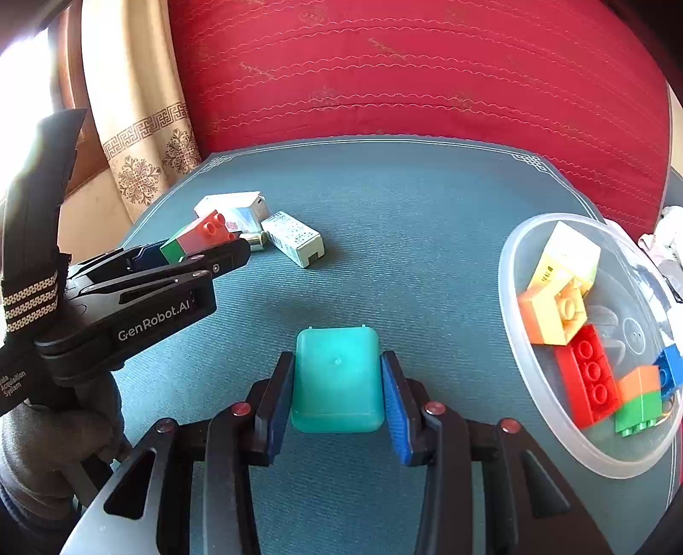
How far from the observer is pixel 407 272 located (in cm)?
20.0

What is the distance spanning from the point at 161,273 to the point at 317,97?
0.574m

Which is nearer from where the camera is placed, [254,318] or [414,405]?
[414,405]

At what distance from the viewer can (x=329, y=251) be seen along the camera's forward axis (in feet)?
0.751

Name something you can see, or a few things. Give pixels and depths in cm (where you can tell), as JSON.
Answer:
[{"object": "teal case", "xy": [337, 380], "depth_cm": 10.5}, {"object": "clear bowl", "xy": [512, 273]}]

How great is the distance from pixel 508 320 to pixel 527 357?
0.98 inches

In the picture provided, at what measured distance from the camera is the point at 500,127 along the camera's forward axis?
1.395 feet

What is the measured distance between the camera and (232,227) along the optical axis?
242 mm

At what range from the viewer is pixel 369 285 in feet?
0.646

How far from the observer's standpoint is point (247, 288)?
0.695 ft

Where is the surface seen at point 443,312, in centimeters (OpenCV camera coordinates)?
(7.4, 1.4, 17.1)

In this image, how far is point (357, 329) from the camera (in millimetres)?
120

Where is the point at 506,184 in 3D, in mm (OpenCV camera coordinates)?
(234, -149, 284)

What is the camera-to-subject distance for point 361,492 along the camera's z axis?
0.345 ft

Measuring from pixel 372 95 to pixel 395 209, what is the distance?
39.5 centimetres

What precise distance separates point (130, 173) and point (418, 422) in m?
0.722

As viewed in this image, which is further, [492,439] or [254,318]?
[254,318]

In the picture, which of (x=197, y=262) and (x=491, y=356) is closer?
(x=197, y=262)
